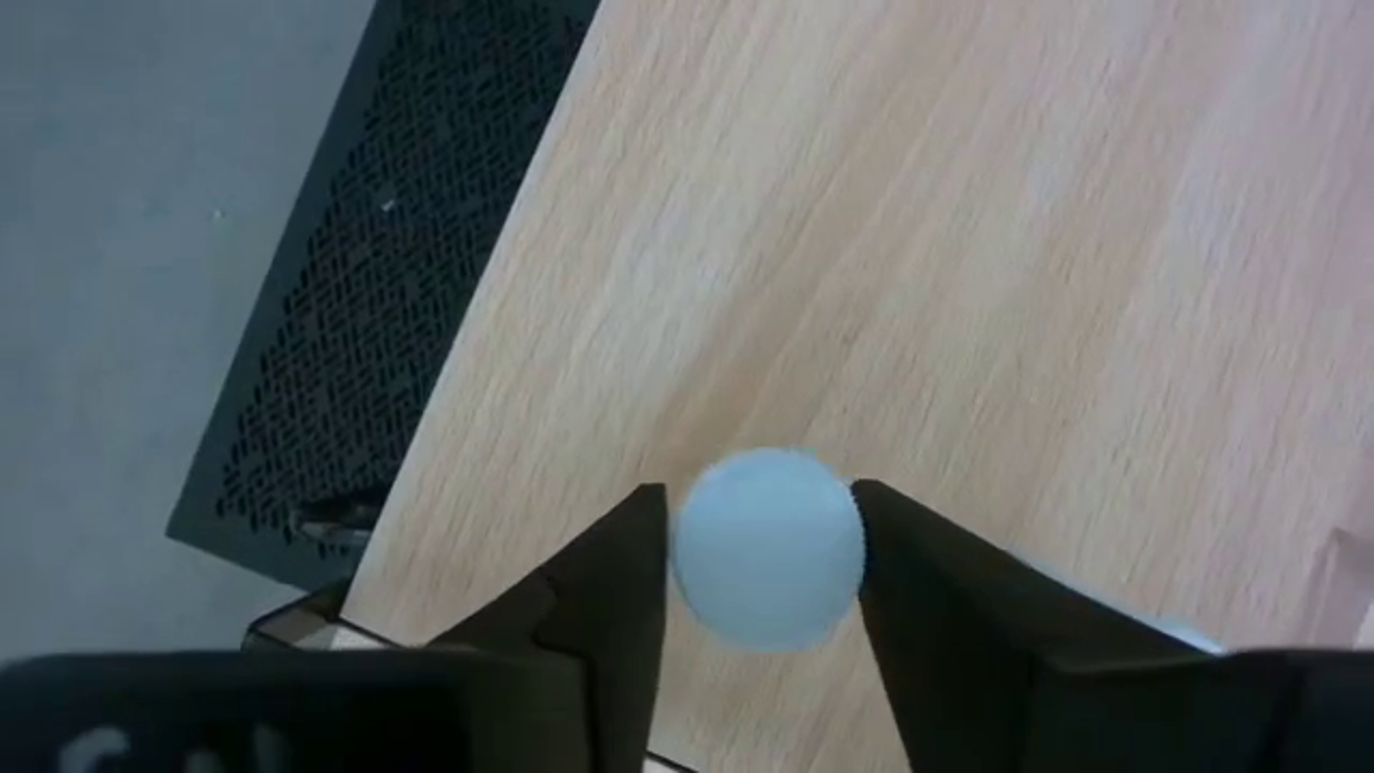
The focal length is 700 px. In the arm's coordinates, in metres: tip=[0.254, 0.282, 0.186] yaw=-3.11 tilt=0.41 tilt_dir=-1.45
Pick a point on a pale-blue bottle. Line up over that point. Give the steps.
Pale-blue bottle: at (771, 546)
Going straight down, the gripper lands at: (757, 516)
Error right in the image ≈ 0.001 m
Error up in the image ≈ -0.002 m
Image right, in the arm's axes = (cos(yaw), sin(yaw)) = (cos(-3.11), sin(-3.11)) = (-1.000, -0.032)
Image up, in the arm's axes = (-sin(yaw), cos(yaw)) = (0.032, -1.000)
Move = error right × image right + error up × image up = 0.001 × (-1.000, -0.032) + (-0.002) × (0.032, -1.000) = (-0.001, 0.002) m
Target = tip + move = (0.254, 0.282) + (-0.001, 0.002) = (0.253, 0.284) m
Length of the move = √((-0.001)² + 0.002²) = 0.002 m
Lined up before moving (within 0.02 m)? 0.002 < 0.02, so yes
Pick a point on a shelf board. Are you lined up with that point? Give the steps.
Shelf board: at (945, 258)
Going straight down, the gripper lands at: (757, 516)
Error right in the image ≈ 0.044 m
Error up in the image ≈ 0.052 m
Image right, in the arm's axes = (cos(yaw), sin(yaw)) = (cos(-3.11), sin(-3.11)) = (-1.000, -0.032)
Image up, in the arm's axes = (-sin(yaw), cos(yaw)) = (0.032, -1.000)
Move = error right × image right + error up × image up = 0.044 × (-1.000, -0.032) + 0.052 × (0.032, -1.000) = (-0.042, -0.053) m
Target = tip + move = (0.254, 0.282) + (-0.042, -0.053) = (0.212, 0.229) m
Length of the move = √((-0.042)² + (-0.053)²) = 0.068 m
Lined up (within 0.02 m)? 0.068 ≥ 0.02, so no
